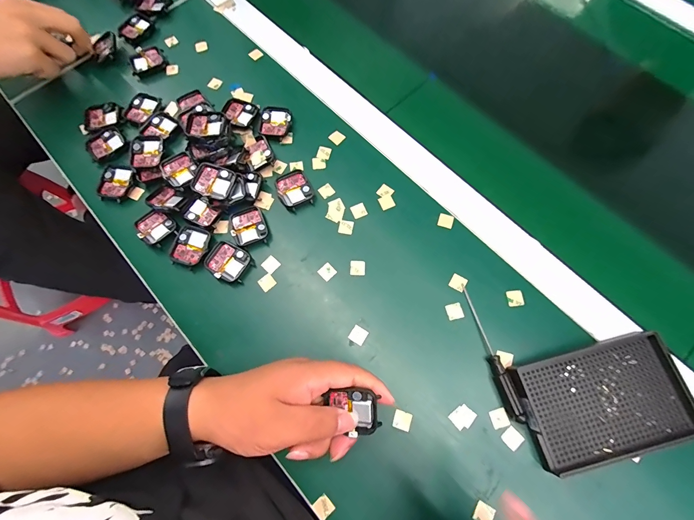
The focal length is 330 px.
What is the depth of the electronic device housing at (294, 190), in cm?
37.8
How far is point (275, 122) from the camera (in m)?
0.400
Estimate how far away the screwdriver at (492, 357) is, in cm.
31.6
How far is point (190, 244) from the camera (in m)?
0.353
